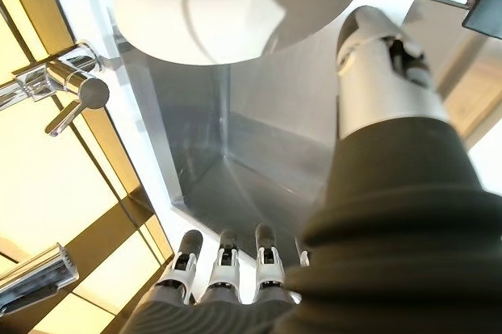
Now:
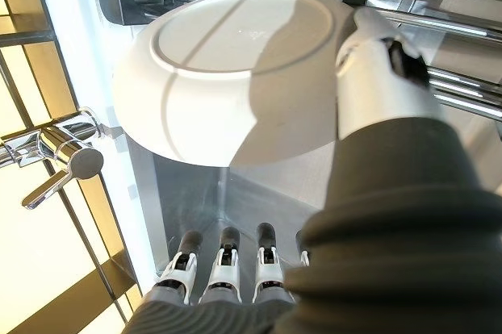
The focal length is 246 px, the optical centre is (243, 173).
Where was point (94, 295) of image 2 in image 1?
[118, 225]
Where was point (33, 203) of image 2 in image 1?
[54, 131]
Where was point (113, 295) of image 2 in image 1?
[135, 224]
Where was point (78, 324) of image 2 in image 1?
[109, 248]
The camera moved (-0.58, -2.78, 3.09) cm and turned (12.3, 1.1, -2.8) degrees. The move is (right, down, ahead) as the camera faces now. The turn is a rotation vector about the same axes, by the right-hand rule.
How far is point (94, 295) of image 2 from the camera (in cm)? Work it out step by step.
In image 1: (118, 225)
Lens distortion: small
With the camera's turn undone = (118, 225) rotated by (-12.3, -1.1, 2.8) degrees = (99, 278)
Parallax in y = 278 − 295 = -17 px
Pixels from centre = 278 − 173 = 105 px
Depth = (focal length × move down − pixels from centre × move ahead) ÷ parallax = (246 × (-2.78) − 105 × 3.09) ÷ (-17) = (-683.88 − 324.45) ÷ (-17) = -1008.33 ÷ (-17) = 59.3 cm
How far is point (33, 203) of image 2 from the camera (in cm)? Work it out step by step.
In image 1: (54, 131)
Lens distortion: small
With the camera's turn undone = (54, 131) rotated by (-12.3, -1.1, 2.8) degrees = (51, 175)
Parallax in y = 175 − 203 = -28 px
Pixels from centre = 175 − 173 = 2 px
Depth = (focal length × move down − pixels from centre × move ahead) ÷ parallax = (246 × (-2.78) − 2 × 3.09) ÷ (-28) = (-683.88 − 6.18) ÷ (-28) = -690.06 ÷ (-28) = 24.6 cm
